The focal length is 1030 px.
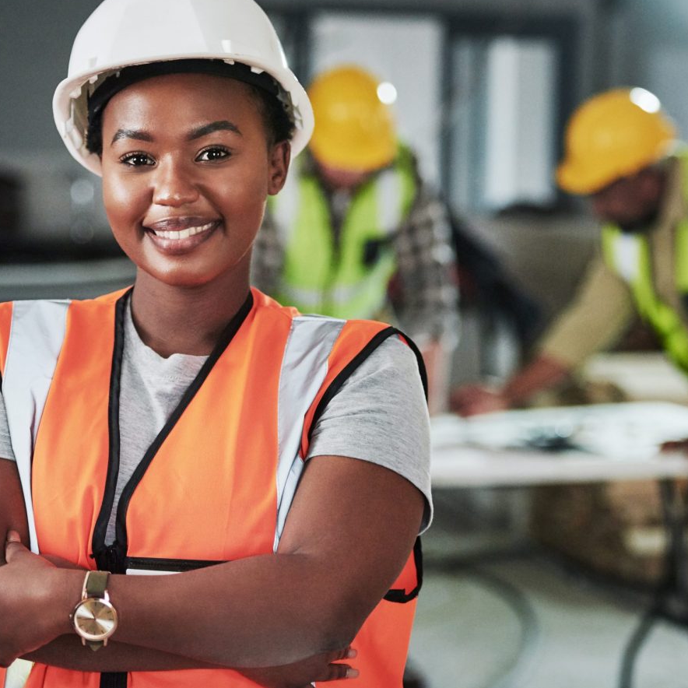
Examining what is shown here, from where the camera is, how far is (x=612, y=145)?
3.46 meters

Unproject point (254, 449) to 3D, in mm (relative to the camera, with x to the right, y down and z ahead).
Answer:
(-99, 118, 1152)

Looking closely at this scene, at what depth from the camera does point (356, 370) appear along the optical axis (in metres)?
1.19

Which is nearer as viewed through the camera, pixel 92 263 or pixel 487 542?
pixel 487 542

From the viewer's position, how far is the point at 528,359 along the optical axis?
203 inches

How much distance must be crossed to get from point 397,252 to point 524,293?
214 cm

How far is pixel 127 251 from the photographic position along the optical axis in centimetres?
120

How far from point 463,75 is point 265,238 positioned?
5532mm

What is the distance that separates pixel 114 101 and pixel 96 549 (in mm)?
498

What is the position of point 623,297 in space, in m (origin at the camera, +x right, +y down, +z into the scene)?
(0.99, -0.16, 3.64)

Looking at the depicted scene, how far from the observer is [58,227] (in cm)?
724

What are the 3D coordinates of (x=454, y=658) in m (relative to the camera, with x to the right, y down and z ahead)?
(0.40, 1.15, 3.80)

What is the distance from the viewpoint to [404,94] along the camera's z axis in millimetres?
8256

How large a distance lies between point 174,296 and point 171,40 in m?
0.30

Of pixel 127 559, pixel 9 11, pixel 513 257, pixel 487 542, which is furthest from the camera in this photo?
pixel 9 11

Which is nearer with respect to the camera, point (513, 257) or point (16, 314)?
point (16, 314)

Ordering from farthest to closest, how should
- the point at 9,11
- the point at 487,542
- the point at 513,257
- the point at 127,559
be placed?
1. the point at 9,11
2. the point at 513,257
3. the point at 487,542
4. the point at 127,559

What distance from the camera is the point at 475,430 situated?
3342mm

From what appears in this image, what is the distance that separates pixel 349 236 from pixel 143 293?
2.18m

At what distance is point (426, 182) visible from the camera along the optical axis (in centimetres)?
352

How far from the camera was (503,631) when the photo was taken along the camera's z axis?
401cm

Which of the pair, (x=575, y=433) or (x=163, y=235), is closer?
(x=163, y=235)

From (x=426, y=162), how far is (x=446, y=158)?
15.8 inches
